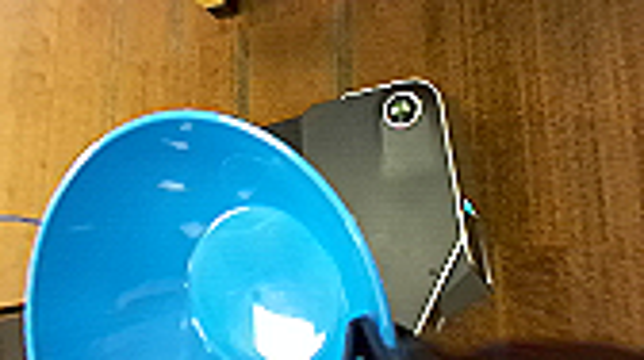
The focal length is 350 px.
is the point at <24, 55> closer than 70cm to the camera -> no
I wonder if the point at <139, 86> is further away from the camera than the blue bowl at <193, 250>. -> yes
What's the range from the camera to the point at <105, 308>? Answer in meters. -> 0.175m
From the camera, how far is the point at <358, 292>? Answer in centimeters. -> 14.6cm
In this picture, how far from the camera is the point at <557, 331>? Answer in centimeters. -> 61.2cm
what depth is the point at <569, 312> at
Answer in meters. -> 0.604m
